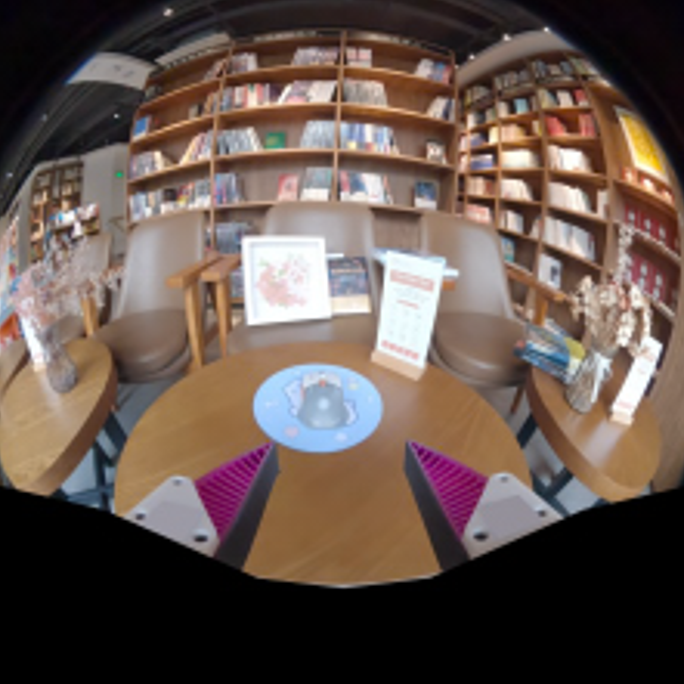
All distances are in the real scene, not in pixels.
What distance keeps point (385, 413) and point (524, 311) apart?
2478mm

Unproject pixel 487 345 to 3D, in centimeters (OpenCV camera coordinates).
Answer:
(49.3, 1.0, 82.7)

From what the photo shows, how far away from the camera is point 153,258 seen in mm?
920

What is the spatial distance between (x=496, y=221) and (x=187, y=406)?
10.806 ft

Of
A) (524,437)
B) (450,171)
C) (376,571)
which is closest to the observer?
(376,571)

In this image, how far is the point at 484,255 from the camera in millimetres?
1062

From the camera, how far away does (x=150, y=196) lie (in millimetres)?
1470

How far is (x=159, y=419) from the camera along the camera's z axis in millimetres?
345

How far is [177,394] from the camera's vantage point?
0.400m

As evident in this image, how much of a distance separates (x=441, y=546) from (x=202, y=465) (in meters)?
0.319

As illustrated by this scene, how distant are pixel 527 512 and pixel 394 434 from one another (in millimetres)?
313

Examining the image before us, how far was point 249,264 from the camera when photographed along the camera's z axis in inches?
31.76

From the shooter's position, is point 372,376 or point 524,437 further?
point 524,437

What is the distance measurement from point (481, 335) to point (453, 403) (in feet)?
1.872

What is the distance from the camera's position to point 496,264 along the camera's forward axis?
3.521 ft

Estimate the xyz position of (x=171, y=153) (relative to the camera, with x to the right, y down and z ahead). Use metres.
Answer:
(-1.419, -1.568, 1.452)

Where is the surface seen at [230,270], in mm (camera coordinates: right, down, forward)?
(-343, -219, 766)

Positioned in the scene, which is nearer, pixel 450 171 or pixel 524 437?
pixel 524 437

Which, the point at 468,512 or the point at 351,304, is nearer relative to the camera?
the point at 468,512

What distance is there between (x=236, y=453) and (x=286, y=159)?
6.751 feet

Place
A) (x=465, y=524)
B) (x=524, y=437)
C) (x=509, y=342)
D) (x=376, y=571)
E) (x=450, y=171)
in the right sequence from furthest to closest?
1. (x=450, y=171)
2. (x=509, y=342)
3. (x=524, y=437)
4. (x=376, y=571)
5. (x=465, y=524)

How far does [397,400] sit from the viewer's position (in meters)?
0.431

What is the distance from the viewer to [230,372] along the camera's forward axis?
0.468 m
